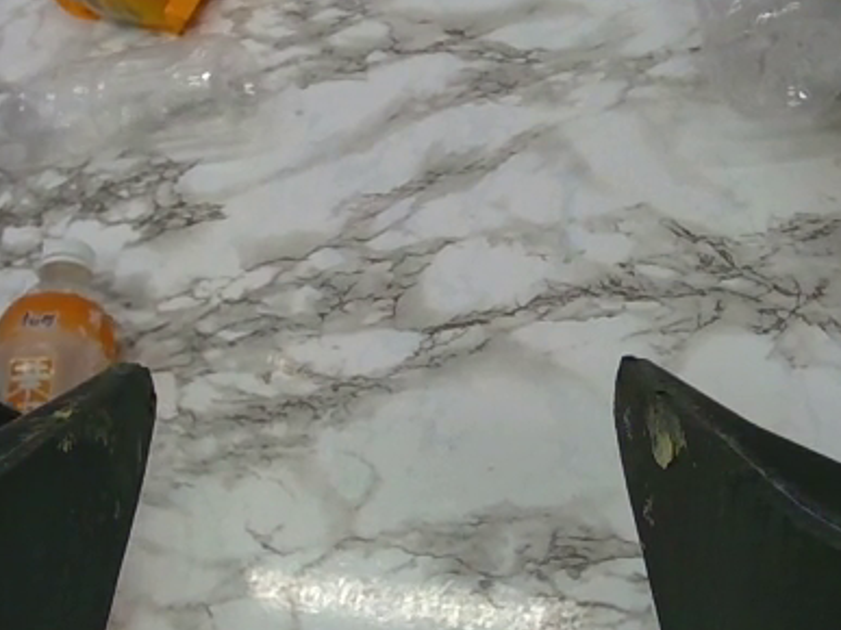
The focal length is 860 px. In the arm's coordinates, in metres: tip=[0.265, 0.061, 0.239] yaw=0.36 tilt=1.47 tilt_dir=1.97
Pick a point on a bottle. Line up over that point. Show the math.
Bottle: pixel (53, 339)
Where the gripper would land: (611, 625)
Gap right in the picture ≈ -0.253 m
Gap up in the picture ≈ 0.145 m
Picture right, in the arm's axes = (cos(yaw), sin(yaw)) = (cos(0.36), sin(0.36)) = (0.936, 0.352)
Picture up, in the arm's axes = (-sin(yaw), cos(yaw)) = (-0.352, 0.936)
Move = gap right × picture right + gap up × picture up = -0.253 × (0.936, 0.352) + 0.145 × (-0.352, 0.936) = (-0.288, 0.047) m
Target = tip + move = (0.265, 0.061) + (-0.288, 0.047) = (-0.023, 0.108) m
Length of the move = √((-0.288)² + 0.047²) = 0.292 m
Lined up before moving (within 0.02 m)? 0.292 ≥ 0.02, so no
